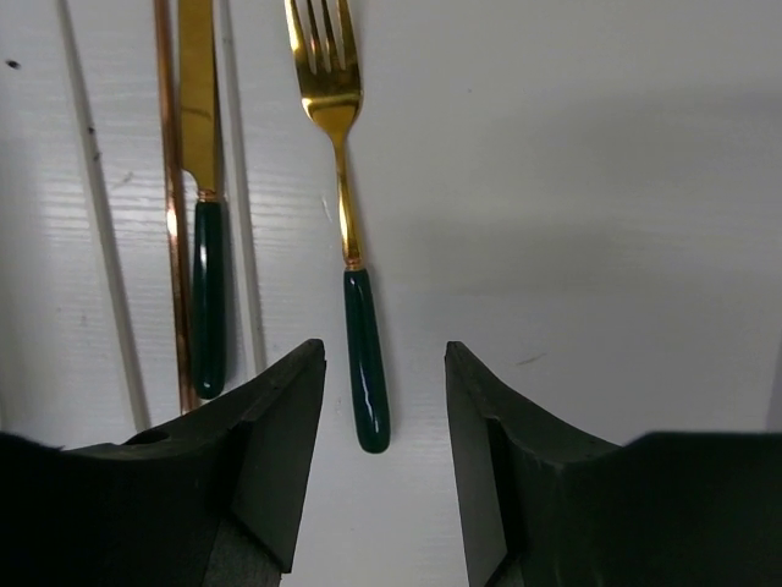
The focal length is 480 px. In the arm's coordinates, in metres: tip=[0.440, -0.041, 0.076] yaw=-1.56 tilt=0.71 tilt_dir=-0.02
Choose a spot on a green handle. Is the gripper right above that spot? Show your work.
Green handle: pixel (368, 379)
Going straight down, the gripper lands at: (386, 314)
Gap right in the image ≈ -0.007 m
Gap up in the image ≈ -0.026 m
Image right, in the arm's axes = (cos(yaw), sin(yaw)) = (cos(-1.56), sin(-1.56)) = (0.011, -1.000)
Image up, in the arm's axes = (-sin(yaw), cos(yaw)) = (1.000, 0.011)
Move = gap right * image right + gap up * image up = -0.007 * (0.011, -1.000) + (-0.026) * (1.000, 0.011) = (-0.026, 0.007) m
Goal = tip + move = (0.440, -0.041) + (-0.026, 0.007) = (0.414, -0.034) m
Distance to move = sqrt((-0.026)^2 + 0.007^2) = 0.027 m
Lined up (within 0.02 m)? 0.027 >= 0.02, so no
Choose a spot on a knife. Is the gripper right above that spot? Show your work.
Knife: pixel (197, 33)
Going straight down, the gripper lands at: (386, 314)
Gap right in the image ≈ -0.070 m
Gap up in the image ≈ 0.109 m
Image right, in the arm's axes = (cos(yaw), sin(yaw)) = (cos(-1.56), sin(-1.56)) = (0.011, -1.000)
Image up, in the arm's axes = (-sin(yaw), cos(yaw)) = (1.000, 0.011)
Move = gap right * image right + gap up * image up = -0.070 * (0.011, -1.000) + 0.109 * (1.000, 0.011) = (0.108, 0.071) m
Goal = tip + move = (0.440, -0.041) + (0.108, 0.071) = (0.548, 0.030) m
Distance to move = sqrt(0.108^2 + 0.071^2) = 0.129 m
Lined up (within 0.02 m)? 0.129 >= 0.02, so no
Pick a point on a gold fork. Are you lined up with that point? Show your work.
Gold fork: pixel (330, 80)
Going straight down, the gripper lands at: (386, 314)
Gap right in the image ≈ -0.020 m
Gap up in the image ≈ 0.092 m
Image right, in the arm's axes = (cos(yaw), sin(yaw)) = (cos(-1.56), sin(-1.56)) = (0.011, -1.000)
Image up, in the arm's axes = (-sin(yaw), cos(yaw)) = (1.000, 0.011)
Move = gap right * image right + gap up * image up = -0.020 * (0.011, -1.000) + 0.092 * (1.000, 0.011) = (0.092, 0.021) m
Goal = tip + move = (0.440, -0.041) + (0.092, 0.021) = (0.532, -0.020) m
Distance to move = sqrt(0.092^2 + 0.021^2) = 0.094 m
Lined up (within 0.02 m)? 0.094 >= 0.02, so no
